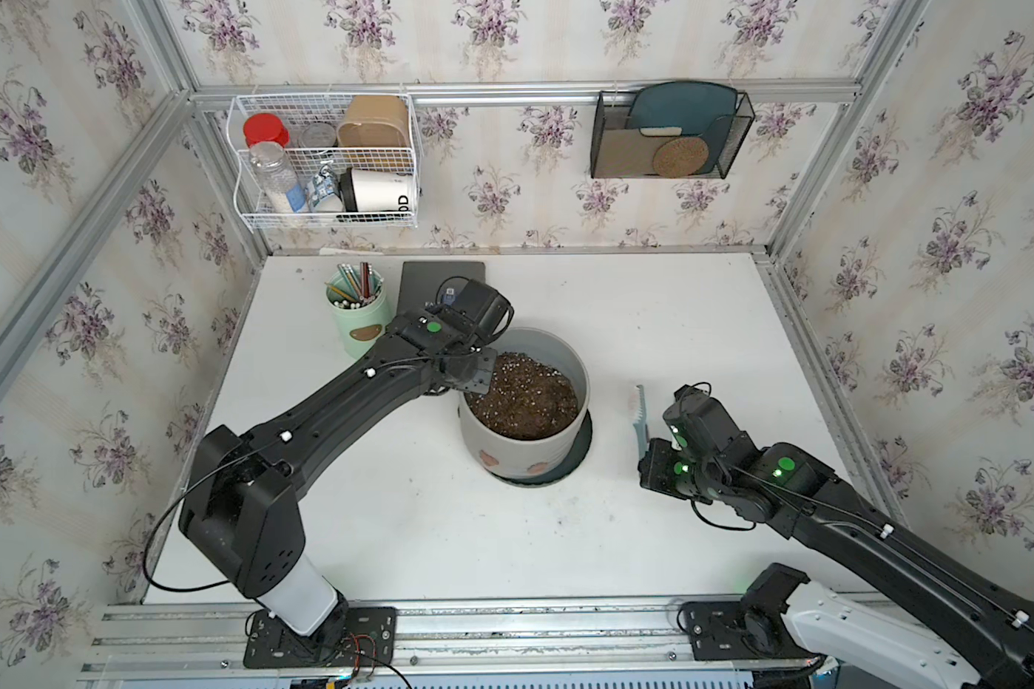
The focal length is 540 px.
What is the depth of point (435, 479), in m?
0.897
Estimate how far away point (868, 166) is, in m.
0.993
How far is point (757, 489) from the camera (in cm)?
53.8
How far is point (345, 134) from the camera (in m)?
0.911
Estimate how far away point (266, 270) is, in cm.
121.0
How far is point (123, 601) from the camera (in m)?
0.806
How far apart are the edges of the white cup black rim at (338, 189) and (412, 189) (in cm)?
12.5
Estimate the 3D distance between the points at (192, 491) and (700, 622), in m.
0.677
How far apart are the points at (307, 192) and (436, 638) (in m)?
0.736
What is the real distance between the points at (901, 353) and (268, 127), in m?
1.158
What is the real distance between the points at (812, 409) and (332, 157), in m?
0.971
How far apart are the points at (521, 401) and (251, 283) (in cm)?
72.0
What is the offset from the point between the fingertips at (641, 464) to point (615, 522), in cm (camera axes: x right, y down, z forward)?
-2.8, 10.7, 5.1
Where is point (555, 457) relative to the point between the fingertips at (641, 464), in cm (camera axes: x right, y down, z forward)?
-12.5, -0.4, 1.9
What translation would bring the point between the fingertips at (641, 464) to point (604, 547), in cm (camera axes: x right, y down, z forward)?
-4.8, 13.9, 3.5
